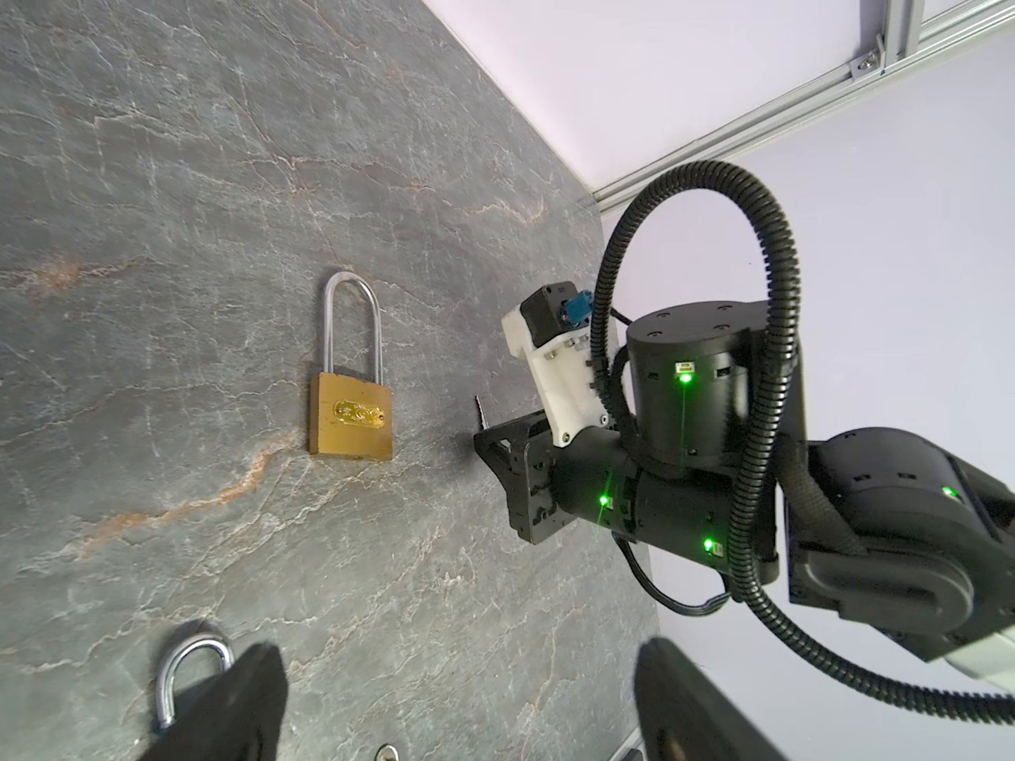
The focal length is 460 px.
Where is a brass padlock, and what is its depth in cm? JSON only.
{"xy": [349, 405], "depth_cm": 27.8}
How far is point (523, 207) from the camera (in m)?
0.55
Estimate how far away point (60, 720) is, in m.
0.17
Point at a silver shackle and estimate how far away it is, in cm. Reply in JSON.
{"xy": [340, 276], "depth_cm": 30.8}
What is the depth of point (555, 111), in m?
0.64
